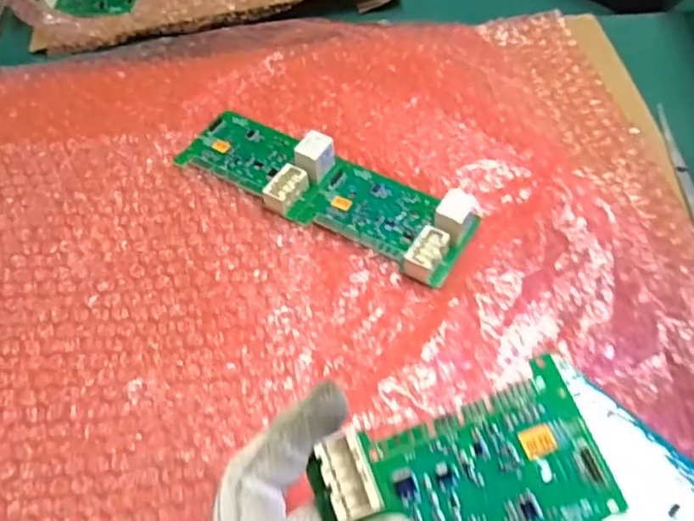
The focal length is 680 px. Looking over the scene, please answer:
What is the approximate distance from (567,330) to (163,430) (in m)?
0.215

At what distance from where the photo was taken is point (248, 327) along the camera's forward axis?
373mm

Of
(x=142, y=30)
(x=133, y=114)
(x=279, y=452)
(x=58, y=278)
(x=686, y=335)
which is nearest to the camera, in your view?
(x=279, y=452)

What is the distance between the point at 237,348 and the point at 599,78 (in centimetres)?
32.5

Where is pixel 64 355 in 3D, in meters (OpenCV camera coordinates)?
(-0.155, 0.052, 0.371)

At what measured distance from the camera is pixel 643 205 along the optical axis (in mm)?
415

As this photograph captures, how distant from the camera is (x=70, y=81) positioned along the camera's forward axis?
520mm

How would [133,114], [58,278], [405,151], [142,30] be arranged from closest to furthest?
1. [58,278]
2. [405,151]
3. [133,114]
4. [142,30]

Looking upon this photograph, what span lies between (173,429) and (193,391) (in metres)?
0.023

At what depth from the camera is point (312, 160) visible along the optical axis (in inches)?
16.66

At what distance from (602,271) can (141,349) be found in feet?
0.842

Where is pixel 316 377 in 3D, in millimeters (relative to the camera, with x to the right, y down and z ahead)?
(-16, 62, 357)

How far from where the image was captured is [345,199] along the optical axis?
0.426 m

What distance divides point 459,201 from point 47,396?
0.250 meters

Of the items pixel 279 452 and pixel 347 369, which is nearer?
pixel 279 452

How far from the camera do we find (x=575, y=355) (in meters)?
0.351

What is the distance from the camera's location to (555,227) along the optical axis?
0.385 meters

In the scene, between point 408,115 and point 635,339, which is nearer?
point 635,339

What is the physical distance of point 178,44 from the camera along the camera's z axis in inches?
21.29

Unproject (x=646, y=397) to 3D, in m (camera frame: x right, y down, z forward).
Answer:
(0.148, 0.068, 0.335)

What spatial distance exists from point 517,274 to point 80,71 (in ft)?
1.220

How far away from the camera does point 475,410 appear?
9.70 inches

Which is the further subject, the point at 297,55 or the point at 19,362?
the point at 297,55
